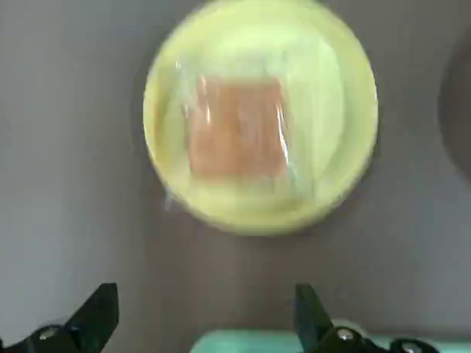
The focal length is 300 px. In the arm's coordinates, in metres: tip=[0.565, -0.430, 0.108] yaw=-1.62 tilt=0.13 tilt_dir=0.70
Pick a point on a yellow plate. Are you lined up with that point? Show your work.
Yellow plate: pixel (347, 117)
Where the gripper would land: (227, 243)
Error right in the picture ≈ 0.099 m
Error up in the picture ≈ 0.106 m
Picture right, in the arm's axes = (cos(yaw), sin(yaw)) = (cos(-1.62), sin(-1.62)) = (-0.049, -0.999)
Picture up, in the arm's axes = (-sin(yaw), cos(yaw)) = (0.999, -0.049)
Move = error right * picture right + error up * picture up = 0.099 * (-0.049, -0.999) + 0.106 * (0.999, -0.049) = (0.101, -0.104) m
Goal = tip + move = (0.565, -0.430) + (0.101, -0.104) = (0.666, -0.534) m
Length of the move = sqrt(0.101^2 + (-0.104)^2) = 0.145 m
Lined up (within 0.02 m)? 0.145 >= 0.02, so no
